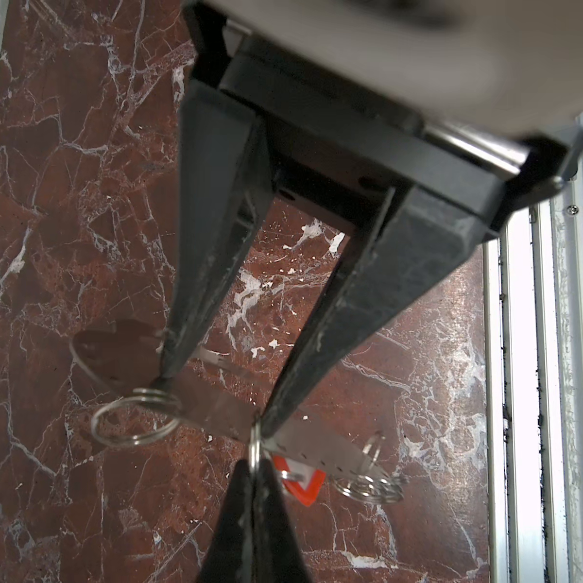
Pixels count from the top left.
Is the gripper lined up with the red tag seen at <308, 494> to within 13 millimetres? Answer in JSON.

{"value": false}

